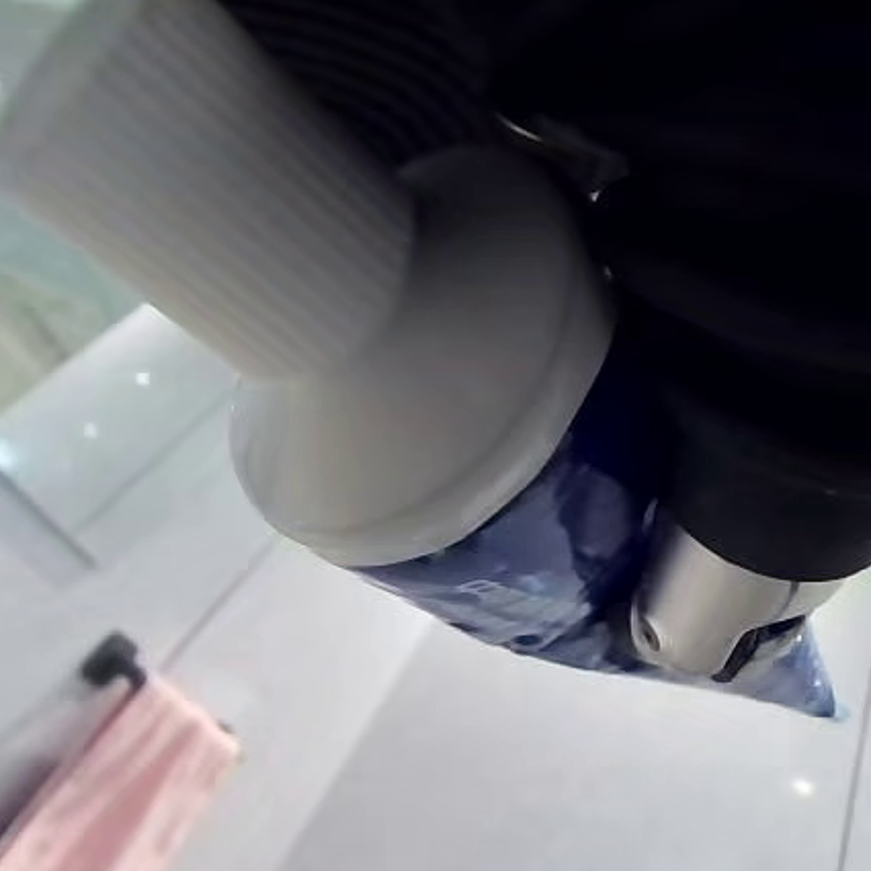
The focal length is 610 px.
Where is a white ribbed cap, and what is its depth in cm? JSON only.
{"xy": [156, 138], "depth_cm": 4.6}
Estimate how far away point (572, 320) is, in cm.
6.5
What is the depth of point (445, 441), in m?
0.065
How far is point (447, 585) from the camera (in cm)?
8.3
